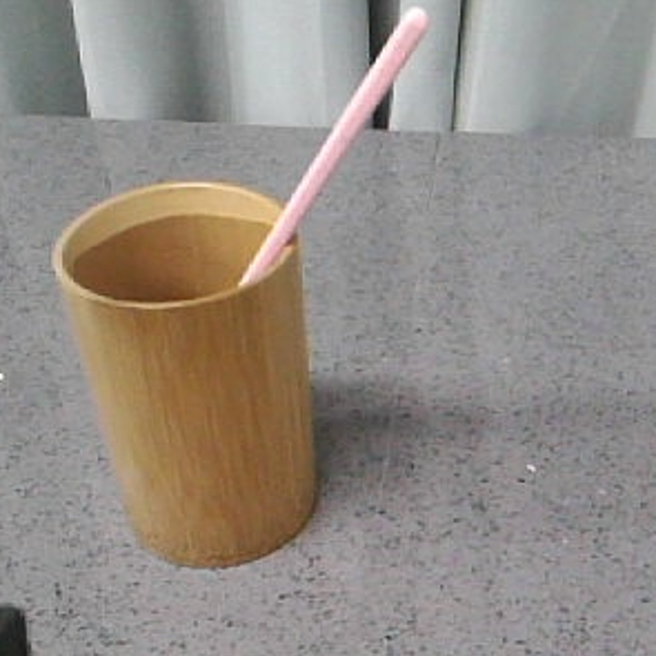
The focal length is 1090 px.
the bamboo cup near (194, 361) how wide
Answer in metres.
0.076m
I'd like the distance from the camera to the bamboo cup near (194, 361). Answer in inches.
14.1in, roughly.
